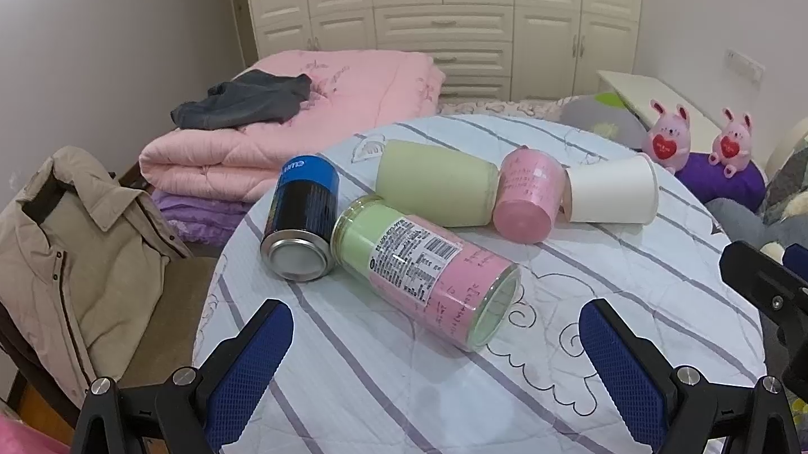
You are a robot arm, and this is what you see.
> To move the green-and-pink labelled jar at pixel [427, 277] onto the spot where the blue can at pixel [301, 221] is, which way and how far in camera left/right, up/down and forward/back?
Left by 10.2 centimetres, then up by 3.2 centimetres, then forward by 5.0 centimetres.
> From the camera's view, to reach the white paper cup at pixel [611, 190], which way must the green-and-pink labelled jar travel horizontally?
Right.
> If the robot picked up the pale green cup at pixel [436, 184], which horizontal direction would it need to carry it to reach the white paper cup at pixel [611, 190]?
Right.
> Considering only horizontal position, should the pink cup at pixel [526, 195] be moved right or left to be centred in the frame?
Left.
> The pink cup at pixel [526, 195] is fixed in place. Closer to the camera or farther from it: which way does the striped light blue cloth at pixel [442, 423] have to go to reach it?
Farther.
